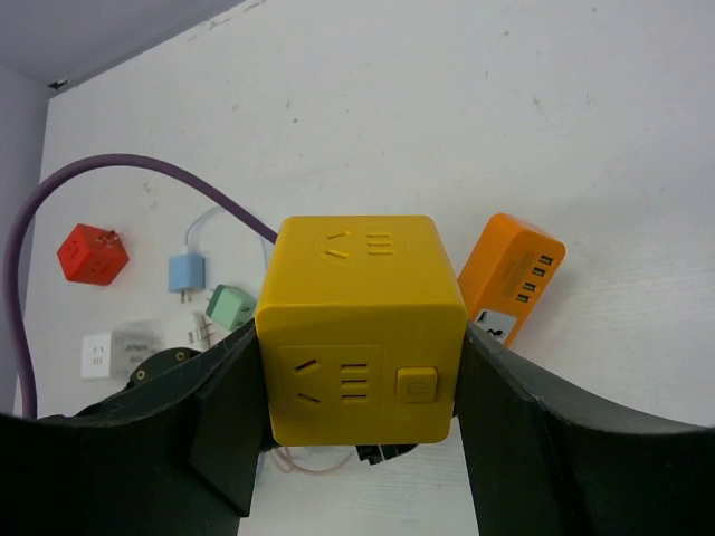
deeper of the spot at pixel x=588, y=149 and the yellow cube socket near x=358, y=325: the spot at pixel x=588, y=149
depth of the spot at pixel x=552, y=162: 380 mm
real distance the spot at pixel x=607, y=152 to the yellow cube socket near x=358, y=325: 337 mm
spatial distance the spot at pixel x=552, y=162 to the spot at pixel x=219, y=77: 458 mm
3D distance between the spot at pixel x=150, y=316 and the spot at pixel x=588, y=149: 551 mm
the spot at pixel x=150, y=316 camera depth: 588 mm
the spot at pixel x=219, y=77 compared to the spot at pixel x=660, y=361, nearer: the spot at pixel x=660, y=361
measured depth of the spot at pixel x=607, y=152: 361 mm
